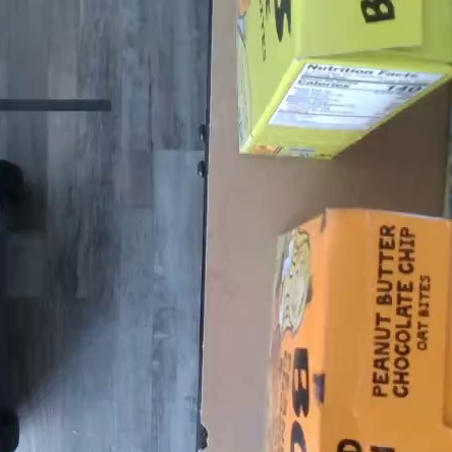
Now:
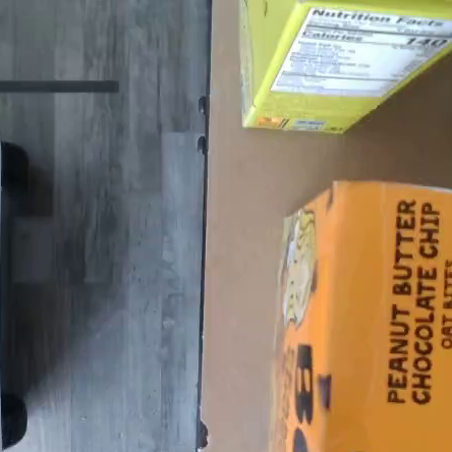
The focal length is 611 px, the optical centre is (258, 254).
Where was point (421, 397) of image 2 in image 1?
[401, 391]
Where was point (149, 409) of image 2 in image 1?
[139, 422]
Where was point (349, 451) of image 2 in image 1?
[340, 438]
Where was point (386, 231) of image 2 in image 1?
[370, 251]
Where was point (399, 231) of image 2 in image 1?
[381, 251]
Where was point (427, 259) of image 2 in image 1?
[404, 274]
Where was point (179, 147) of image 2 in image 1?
[171, 164]
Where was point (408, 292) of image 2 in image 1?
[389, 302]
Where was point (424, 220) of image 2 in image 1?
[402, 242]
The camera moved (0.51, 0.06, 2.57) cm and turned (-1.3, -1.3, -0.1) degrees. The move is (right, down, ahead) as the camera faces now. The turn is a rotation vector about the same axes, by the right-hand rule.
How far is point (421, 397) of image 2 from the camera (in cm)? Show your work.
Match in image 1: (401, 391)
Lens distortion: small
With the camera's turn undone = (401, 391) rotated by (1.3, 1.3, 0.1) degrees = (415, 377)
Parallax in y = 377 − 397 = -20 px
Pixels from centre = 377 − 254 = 123 px
Depth = (focal length × move down − pixels from centre × move ahead) ÷ parallax = (611 × 0.06 − 123 × 2.57) ÷ (-20) = (36.66 − 316.11) ÷ (-20) = -279.45 ÷ (-20) = 14.0 cm
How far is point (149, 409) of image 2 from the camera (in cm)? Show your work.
Match in image 1: (139, 422)
Lens distortion: small
With the camera's turn undone = (139, 422) rotated by (1.3, 1.3, 0.1) degrees = (154, 406)
Parallax in x = 154 − 149 = 5 px, too small to triangulate
Estimated depth ≈ 100.2 cm
